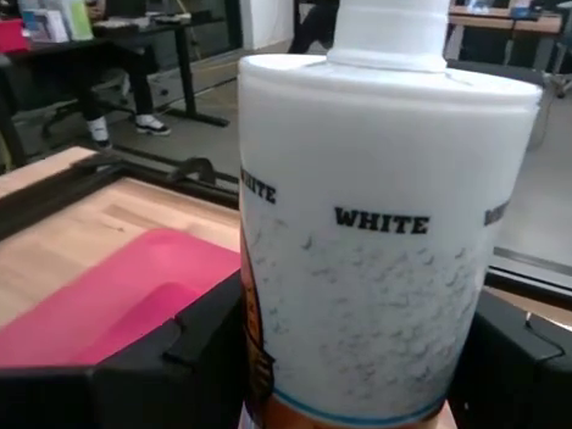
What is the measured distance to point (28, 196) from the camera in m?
0.643

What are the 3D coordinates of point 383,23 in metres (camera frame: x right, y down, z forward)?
(0.015, -0.030, 0.061)

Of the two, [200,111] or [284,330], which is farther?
[200,111]

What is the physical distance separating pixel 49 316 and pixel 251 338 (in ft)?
1.141

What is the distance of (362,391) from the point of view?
67 mm

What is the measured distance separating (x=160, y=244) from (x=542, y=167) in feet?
9.704

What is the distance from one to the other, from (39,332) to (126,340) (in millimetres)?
76

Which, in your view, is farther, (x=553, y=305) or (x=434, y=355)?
(x=553, y=305)

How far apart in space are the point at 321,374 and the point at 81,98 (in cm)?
285.3

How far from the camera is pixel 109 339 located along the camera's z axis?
1.298ft

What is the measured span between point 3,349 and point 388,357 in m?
0.368

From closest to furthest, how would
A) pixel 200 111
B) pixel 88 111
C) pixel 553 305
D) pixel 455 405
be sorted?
pixel 455 405 < pixel 553 305 < pixel 88 111 < pixel 200 111

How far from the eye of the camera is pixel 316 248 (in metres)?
0.061

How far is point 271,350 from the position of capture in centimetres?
7.2

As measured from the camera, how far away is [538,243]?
1.933 metres

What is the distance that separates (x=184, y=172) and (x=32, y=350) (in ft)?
1.217

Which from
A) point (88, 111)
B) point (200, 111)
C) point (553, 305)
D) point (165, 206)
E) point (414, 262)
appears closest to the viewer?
point (414, 262)

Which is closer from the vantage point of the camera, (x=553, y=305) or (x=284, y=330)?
(x=284, y=330)

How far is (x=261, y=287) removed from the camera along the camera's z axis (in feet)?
0.232

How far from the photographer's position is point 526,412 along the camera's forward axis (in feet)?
0.195

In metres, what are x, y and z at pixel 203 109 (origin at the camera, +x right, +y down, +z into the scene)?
(-0.703, -0.900, 3.402)

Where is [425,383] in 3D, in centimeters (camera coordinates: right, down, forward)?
(2.5, 3.0, 6.9)

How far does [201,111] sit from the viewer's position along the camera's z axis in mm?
3310
